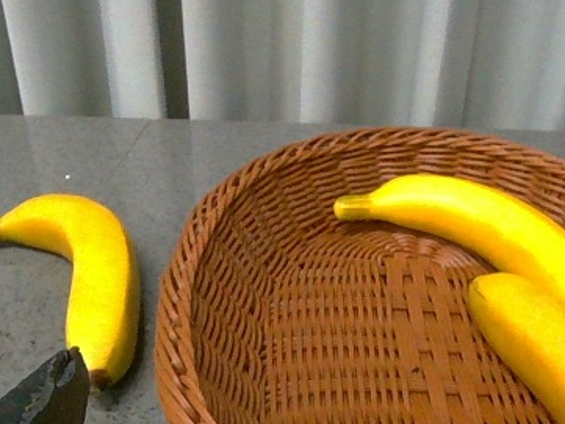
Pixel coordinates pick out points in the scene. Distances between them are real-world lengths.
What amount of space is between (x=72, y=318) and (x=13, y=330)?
6.0cm

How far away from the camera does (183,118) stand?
651 mm

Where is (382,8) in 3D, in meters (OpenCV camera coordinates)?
(0.097, -0.198, 0.611)

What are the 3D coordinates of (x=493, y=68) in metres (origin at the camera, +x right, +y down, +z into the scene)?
(0.215, -0.147, 0.641)

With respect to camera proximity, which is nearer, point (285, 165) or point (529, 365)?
point (529, 365)

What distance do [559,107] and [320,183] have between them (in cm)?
35.4

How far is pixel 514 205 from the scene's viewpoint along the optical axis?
0.369 metres

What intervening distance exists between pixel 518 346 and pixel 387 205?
0.442 feet

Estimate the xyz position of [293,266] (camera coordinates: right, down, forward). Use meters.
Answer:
(0.006, 0.033, 0.378)

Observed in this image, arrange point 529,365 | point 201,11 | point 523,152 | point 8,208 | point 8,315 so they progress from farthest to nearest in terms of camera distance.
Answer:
1. point 201,11
2. point 8,208
3. point 523,152
4. point 8,315
5. point 529,365

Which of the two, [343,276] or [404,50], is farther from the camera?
[404,50]

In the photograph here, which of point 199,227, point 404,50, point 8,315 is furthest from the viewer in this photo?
point 404,50

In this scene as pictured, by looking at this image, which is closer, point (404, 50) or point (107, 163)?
point (107, 163)

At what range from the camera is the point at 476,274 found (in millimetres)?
373

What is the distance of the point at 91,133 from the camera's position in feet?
1.943

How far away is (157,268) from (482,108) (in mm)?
418

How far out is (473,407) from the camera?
28.6 cm

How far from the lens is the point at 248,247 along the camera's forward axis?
0.354m

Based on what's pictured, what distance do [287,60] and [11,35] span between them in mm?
271

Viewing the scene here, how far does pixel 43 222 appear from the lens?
0.387 meters

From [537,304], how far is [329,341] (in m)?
0.103

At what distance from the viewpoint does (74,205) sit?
390 millimetres

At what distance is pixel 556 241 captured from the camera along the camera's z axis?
0.338 metres
